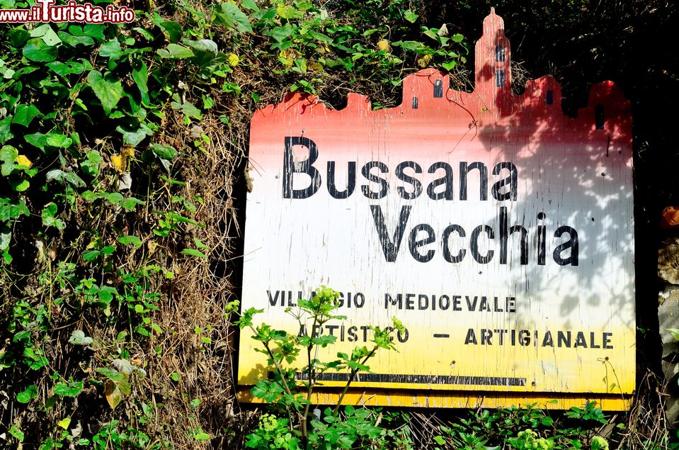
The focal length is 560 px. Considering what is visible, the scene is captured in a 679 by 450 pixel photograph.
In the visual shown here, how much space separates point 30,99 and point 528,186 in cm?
240

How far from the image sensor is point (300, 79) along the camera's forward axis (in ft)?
10.2

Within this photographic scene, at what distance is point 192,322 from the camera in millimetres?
2795

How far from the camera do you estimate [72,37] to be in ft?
7.95

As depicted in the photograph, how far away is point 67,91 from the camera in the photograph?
2.43 meters

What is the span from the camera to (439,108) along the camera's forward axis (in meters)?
2.98

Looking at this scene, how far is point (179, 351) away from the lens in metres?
2.76

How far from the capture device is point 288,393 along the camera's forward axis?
2.41 meters

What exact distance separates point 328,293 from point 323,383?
62 cm

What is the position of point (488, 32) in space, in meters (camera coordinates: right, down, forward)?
(0.82, -1.05, 3.04)

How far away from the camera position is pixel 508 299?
2.82m

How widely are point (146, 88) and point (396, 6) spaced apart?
5.42 feet

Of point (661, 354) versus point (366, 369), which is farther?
point (661, 354)

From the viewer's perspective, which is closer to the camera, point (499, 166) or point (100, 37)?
point (100, 37)

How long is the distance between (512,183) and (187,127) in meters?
1.70

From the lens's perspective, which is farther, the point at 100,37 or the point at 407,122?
the point at 407,122

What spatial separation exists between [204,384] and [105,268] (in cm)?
77

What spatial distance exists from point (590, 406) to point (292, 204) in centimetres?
180

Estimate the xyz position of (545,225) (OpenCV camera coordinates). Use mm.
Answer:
(1065, 0, 2873)

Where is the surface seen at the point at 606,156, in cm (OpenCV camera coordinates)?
(140, -36, 292)

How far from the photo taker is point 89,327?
247 centimetres
